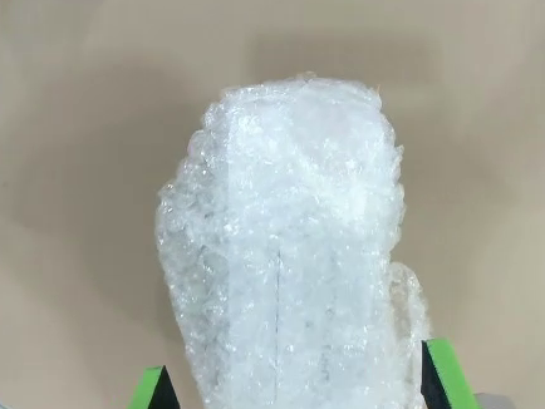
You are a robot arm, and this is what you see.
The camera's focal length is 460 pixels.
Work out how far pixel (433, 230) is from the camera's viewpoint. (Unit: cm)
21.2 cm
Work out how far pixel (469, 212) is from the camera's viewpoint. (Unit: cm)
21.0 cm
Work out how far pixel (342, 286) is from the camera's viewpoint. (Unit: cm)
13.5 cm
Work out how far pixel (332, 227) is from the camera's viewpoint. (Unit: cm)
12.9 cm
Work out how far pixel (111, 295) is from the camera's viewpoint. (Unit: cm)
22.4 cm
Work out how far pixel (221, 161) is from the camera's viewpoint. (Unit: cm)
12.8 cm
